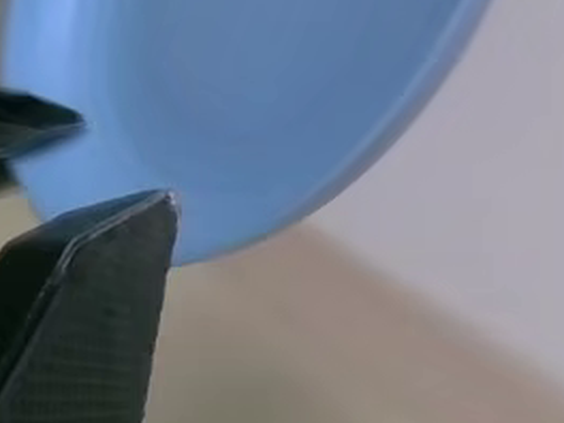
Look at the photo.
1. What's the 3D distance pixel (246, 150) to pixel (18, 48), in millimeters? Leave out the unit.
92
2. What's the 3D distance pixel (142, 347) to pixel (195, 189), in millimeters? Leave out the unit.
129
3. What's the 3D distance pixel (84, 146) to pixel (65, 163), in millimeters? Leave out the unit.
9
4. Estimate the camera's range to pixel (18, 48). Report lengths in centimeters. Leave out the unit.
26.5
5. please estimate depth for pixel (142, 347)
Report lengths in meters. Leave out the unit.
0.093
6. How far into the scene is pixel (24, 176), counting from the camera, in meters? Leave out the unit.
0.270
